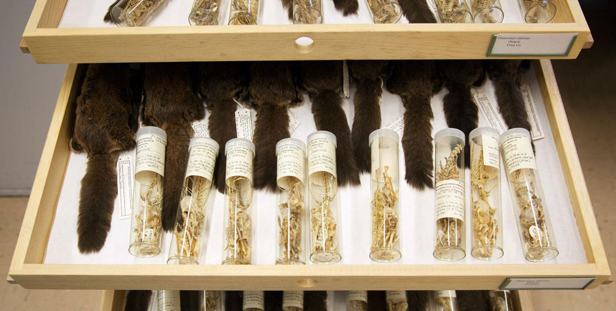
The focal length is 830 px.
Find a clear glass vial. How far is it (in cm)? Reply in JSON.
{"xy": [527, 196], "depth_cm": 81.5}
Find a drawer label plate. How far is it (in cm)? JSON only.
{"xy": [531, 44], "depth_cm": 78.2}
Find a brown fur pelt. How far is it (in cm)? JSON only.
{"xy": [102, 145], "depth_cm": 86.7}
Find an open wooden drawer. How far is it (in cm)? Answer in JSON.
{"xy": [289, 275], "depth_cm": 74.3}
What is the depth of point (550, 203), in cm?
82.5
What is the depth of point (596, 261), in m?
0.75
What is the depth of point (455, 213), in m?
0.79
